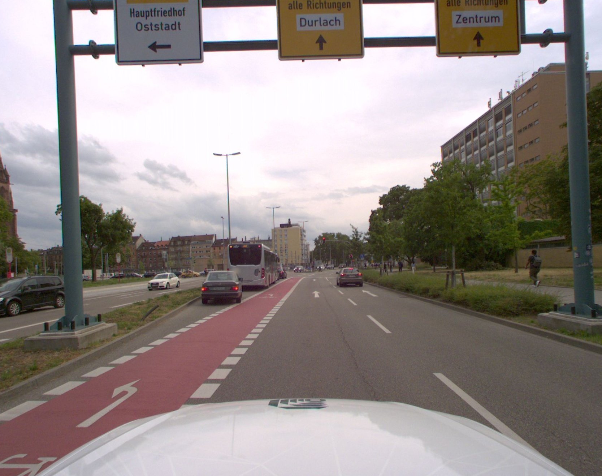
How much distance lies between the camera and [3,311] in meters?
13.8

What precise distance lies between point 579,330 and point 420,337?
3011 mm

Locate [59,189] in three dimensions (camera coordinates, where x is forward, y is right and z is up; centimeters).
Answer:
(699, -484, 94)

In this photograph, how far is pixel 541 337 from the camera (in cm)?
711

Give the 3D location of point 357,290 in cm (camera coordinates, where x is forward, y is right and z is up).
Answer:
(2171, 347, -330)

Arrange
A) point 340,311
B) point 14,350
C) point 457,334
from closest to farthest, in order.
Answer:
point 14,350, point 457,334, point 340,311

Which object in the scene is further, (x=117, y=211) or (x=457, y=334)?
(x=117, y=211)

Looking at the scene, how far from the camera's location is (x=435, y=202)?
14302mm

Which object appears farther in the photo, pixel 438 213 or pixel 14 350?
pixel 438 213

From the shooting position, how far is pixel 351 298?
16.6 meters

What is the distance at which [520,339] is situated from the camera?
687 centimetres

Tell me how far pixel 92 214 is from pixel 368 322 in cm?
4368

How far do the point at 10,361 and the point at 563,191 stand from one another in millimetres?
25975

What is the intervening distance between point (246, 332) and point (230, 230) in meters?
25.9

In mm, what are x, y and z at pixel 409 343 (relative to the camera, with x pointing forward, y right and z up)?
(6829, 2131, -2060)

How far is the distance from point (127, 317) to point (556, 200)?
23341 mm

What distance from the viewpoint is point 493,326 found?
332 inches

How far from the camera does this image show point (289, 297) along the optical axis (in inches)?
702

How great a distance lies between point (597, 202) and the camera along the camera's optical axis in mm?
23793

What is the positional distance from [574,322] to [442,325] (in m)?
2.57

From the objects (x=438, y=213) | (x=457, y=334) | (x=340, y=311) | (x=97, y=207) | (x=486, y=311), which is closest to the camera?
(x=457, y=334)

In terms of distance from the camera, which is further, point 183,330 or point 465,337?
point 183,330

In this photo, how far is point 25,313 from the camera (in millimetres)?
14491
